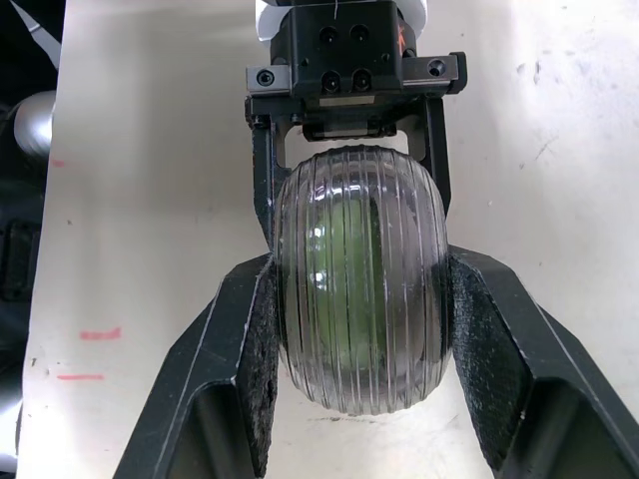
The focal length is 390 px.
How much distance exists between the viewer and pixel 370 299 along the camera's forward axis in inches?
3.27

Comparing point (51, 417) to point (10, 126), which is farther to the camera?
point (10, 126)

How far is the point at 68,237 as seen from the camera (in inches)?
7.84

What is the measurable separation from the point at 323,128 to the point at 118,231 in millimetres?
121

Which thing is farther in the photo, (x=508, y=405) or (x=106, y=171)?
(x=106, y=171)

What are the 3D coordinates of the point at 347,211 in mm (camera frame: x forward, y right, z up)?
(88, 6, 6)

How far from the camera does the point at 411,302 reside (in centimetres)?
8.4

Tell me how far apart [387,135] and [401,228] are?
0.276 feet

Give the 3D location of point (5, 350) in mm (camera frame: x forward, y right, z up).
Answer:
(290, -239, -85)

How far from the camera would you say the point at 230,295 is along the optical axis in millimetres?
73

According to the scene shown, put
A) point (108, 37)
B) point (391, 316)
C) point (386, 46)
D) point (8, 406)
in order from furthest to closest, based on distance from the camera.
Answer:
point (8, 406)
point (108, 37)
point (386, 46)
point (391, 316)

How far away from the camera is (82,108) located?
8.33 inches

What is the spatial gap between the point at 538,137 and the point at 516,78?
0.034 meters

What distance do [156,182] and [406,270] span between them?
16.0 cm

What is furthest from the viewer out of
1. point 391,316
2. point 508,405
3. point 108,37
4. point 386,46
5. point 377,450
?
point 108,37

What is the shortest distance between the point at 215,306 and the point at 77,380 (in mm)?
162

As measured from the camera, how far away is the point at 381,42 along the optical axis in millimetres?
109

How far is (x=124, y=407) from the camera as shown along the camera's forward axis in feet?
0.599

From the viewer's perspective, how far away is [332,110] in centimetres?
12.9

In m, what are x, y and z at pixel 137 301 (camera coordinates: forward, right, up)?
(0.191, -0.090, -0.031)

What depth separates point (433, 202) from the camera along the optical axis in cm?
9.5
